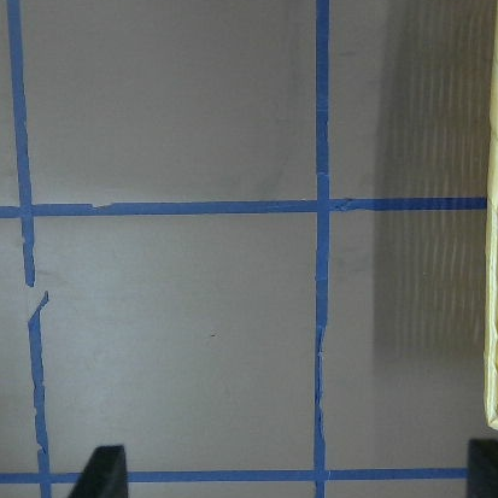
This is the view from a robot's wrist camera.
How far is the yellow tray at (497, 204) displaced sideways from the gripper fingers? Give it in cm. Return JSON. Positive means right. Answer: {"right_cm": 15.5}
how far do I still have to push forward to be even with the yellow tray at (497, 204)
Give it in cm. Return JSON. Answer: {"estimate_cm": 23.5}
